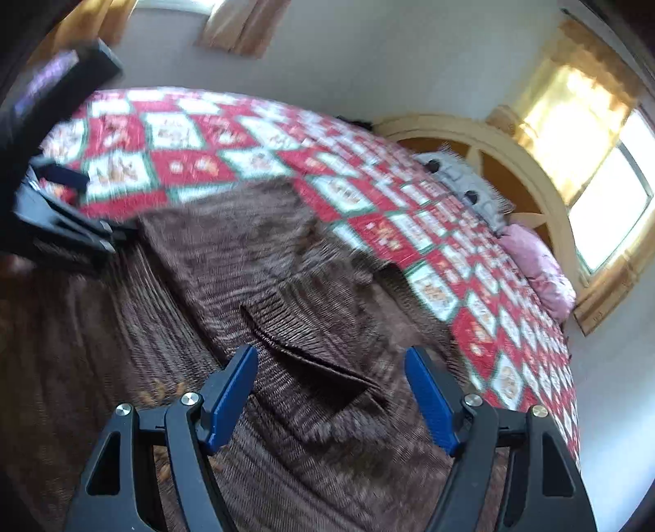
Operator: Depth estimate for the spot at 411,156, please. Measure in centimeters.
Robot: 124.2 cm
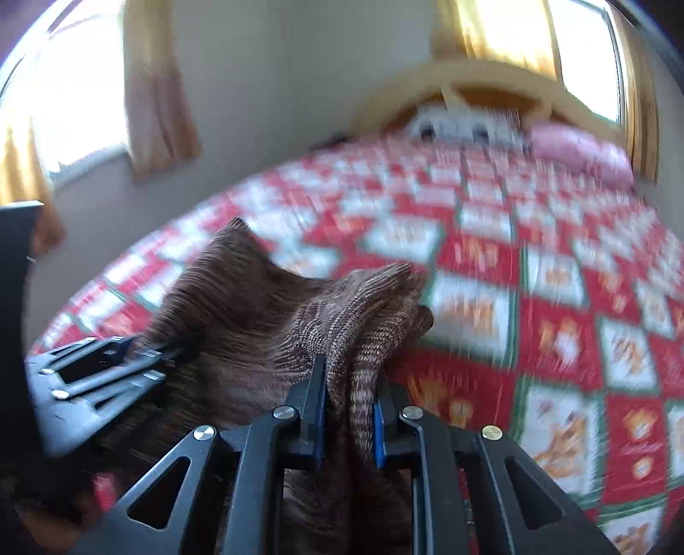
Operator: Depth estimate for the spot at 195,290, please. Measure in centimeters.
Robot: 16.9 cm
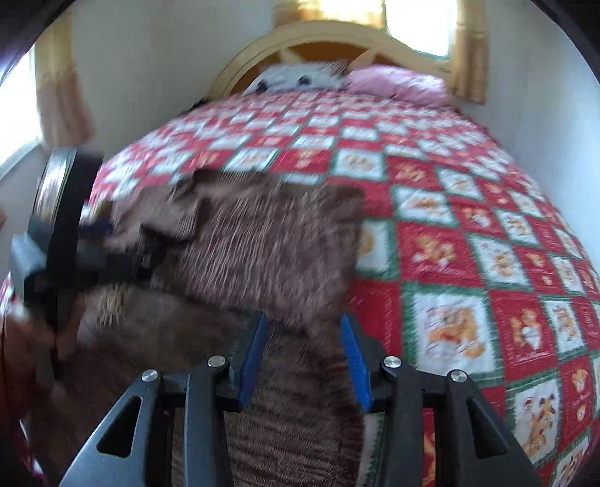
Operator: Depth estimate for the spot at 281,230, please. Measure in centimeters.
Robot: 22.2 cm
